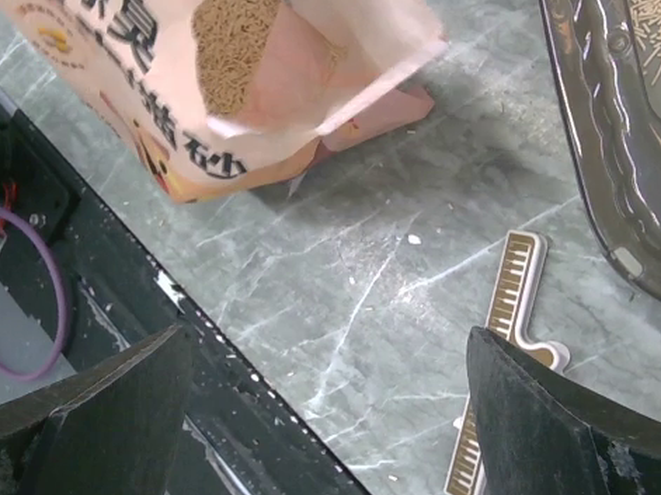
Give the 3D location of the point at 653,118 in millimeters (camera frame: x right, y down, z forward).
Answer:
(113, -45, 190)

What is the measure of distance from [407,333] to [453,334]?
1.07 inches

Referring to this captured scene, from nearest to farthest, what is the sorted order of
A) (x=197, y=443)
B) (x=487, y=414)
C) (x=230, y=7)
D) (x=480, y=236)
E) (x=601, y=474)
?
(x=601, y=474) → (x=487, y=414) → (x=230, y=7) → (x=480, y=236) → (x=197, y=443)

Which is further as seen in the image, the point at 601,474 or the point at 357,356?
the point at 357,356

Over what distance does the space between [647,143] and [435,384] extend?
0.562 ft

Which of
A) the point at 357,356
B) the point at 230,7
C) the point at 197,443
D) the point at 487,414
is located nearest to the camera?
the point at 487,414

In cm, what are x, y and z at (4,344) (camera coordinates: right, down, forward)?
(-28.4, 8.5, 48.3)

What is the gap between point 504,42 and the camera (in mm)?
300

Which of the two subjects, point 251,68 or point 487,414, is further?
point 251,68

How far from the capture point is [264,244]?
36.6cm

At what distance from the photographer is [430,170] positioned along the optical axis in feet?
1.037

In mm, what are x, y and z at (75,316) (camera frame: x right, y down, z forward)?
(-203, 55, 441)

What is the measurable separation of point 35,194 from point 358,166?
288mm

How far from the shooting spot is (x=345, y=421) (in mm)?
331

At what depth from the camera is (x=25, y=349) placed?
1.538ft

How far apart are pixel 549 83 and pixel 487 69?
0.034 metres

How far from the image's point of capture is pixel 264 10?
0.636 feet

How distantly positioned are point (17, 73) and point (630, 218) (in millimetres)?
506

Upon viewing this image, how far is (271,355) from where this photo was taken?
14.12 inches

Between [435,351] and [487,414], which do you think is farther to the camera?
[435,351]

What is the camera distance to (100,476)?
0.096 meters

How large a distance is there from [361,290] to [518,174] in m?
0.111

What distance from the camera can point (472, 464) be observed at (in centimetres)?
29.1
